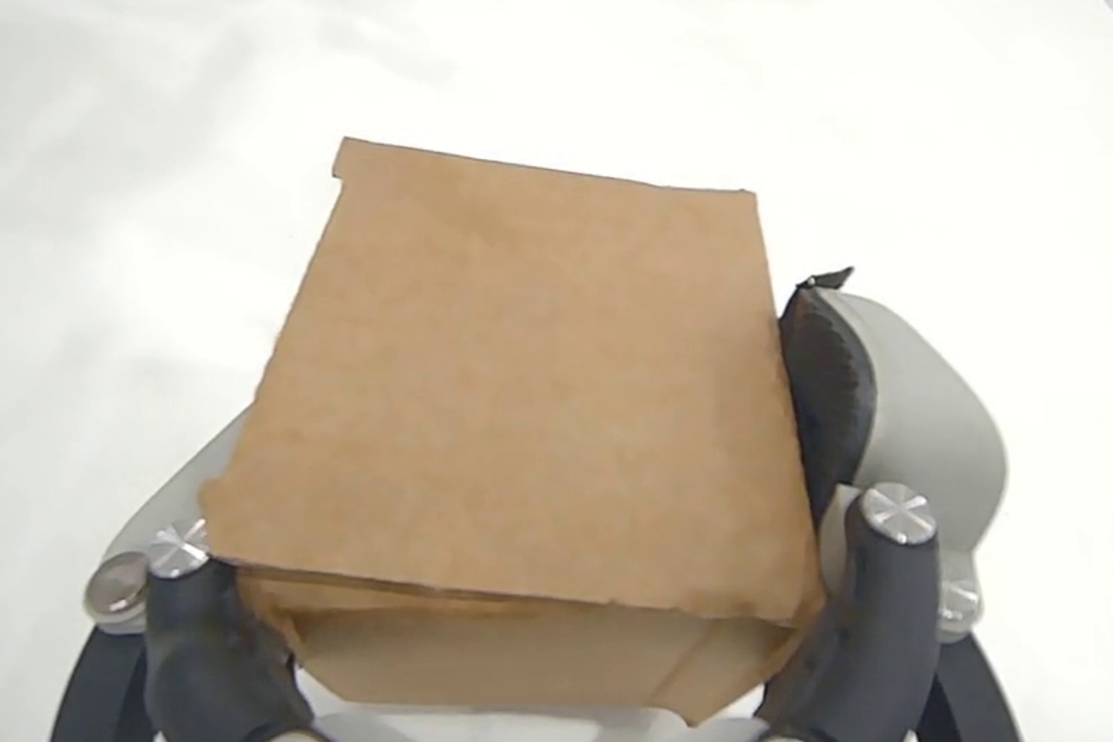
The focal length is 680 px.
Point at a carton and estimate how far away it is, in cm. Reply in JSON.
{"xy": [515, 468], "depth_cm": 8.8}
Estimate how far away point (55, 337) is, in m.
0.190
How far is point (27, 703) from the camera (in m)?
0.143
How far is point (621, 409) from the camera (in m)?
0.095
